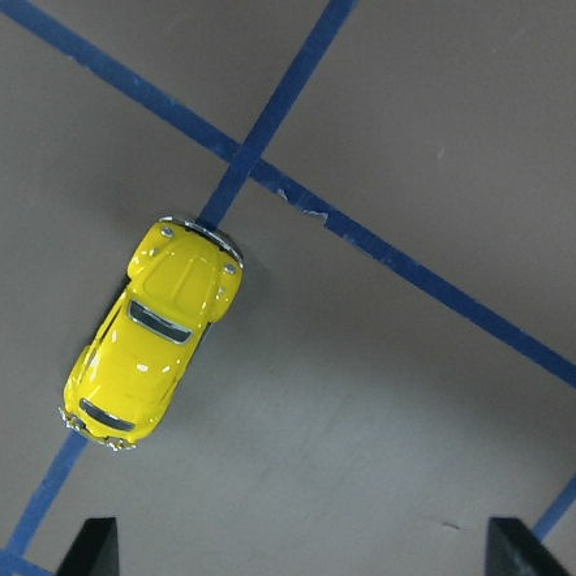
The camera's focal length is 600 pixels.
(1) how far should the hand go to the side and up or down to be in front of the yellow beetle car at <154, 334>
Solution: Left 2.1 in and up 1.5 in
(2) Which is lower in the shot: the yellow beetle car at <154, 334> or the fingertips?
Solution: The fingertips
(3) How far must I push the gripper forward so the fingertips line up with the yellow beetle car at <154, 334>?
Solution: 4.0 in
